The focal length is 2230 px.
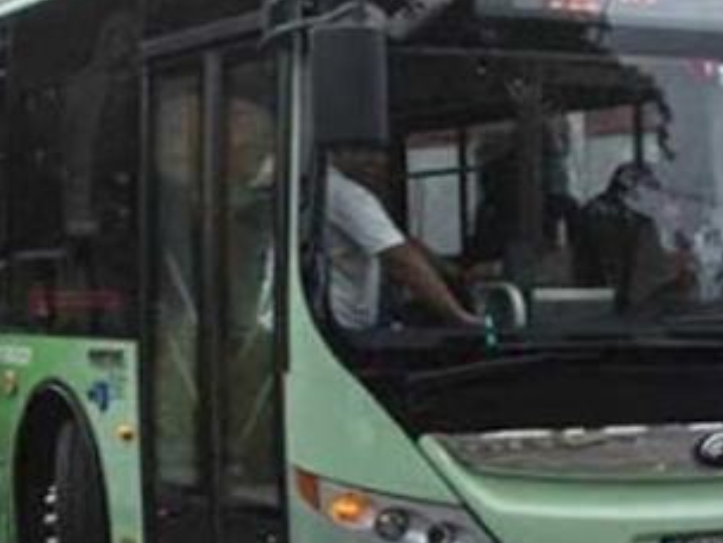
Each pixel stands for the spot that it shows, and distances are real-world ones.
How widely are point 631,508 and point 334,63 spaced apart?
187cm

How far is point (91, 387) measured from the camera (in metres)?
9.26

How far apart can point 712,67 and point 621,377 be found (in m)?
1.16

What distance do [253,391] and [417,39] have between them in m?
1.38

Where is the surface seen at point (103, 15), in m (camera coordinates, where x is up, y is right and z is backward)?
(1.06, -1.07, -9.32)

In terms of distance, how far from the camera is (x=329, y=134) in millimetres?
6695

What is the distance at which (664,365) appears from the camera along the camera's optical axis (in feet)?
24.4

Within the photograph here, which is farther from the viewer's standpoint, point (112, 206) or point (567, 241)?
point (112, 206)

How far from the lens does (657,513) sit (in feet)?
24.4

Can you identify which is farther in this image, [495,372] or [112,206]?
[112,206]

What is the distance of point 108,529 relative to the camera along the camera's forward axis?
30.1 ft

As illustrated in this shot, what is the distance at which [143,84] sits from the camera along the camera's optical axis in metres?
8.82

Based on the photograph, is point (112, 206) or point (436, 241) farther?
point (112, 206)

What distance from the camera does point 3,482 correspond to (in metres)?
10.4

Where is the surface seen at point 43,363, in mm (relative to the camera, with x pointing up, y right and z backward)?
(-397, -1375, -9811)

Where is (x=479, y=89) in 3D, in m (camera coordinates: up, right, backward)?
(0.61, 0.39, -7.41)

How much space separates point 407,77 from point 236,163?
922 millimetres

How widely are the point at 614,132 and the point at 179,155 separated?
72.8 inches

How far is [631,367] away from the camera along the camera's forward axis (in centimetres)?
741

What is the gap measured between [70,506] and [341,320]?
2579 mm

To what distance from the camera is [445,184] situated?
7.34 meters
